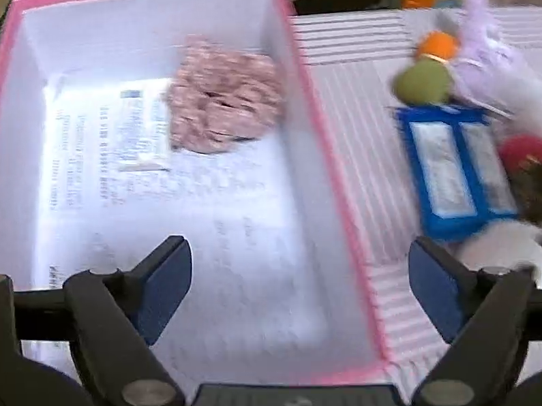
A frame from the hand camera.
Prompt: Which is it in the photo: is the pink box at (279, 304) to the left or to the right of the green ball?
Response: left

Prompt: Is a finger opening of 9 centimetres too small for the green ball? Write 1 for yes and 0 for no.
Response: 0

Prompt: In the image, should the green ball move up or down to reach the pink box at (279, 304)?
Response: down

